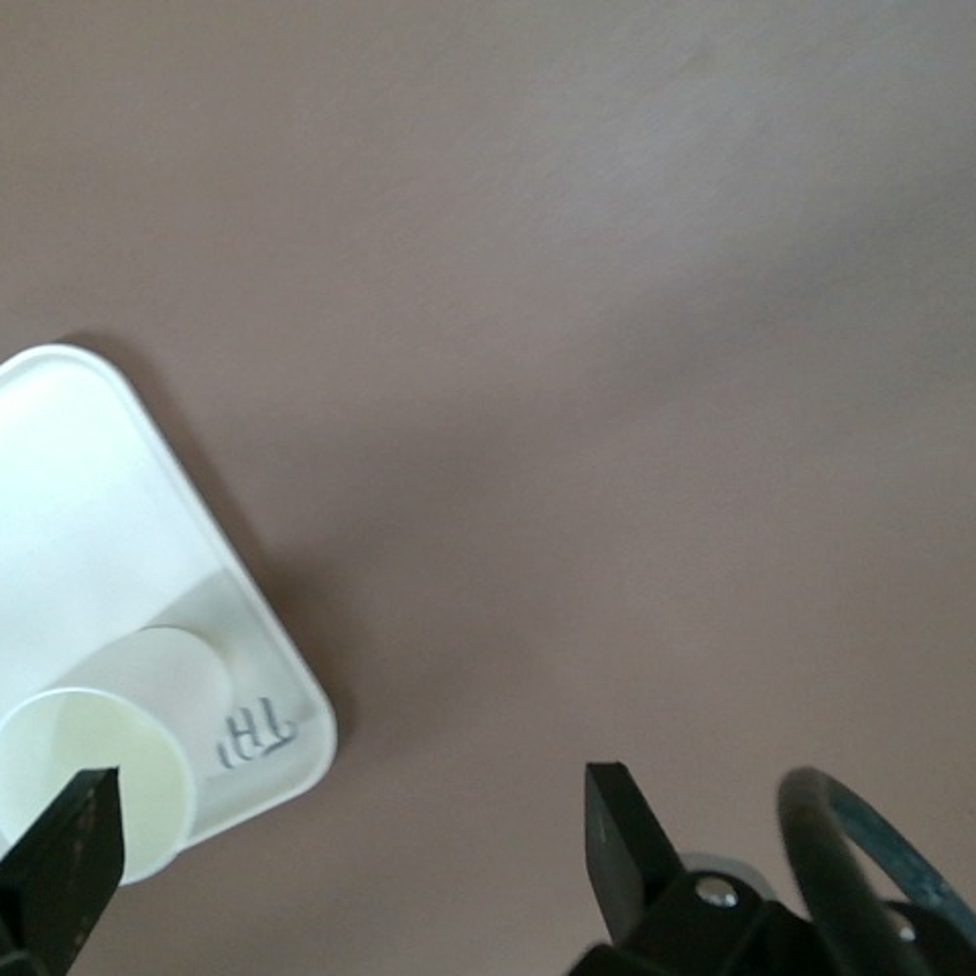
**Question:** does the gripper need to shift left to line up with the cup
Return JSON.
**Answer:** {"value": true}

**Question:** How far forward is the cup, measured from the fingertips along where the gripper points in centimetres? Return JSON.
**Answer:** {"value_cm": 10.4}

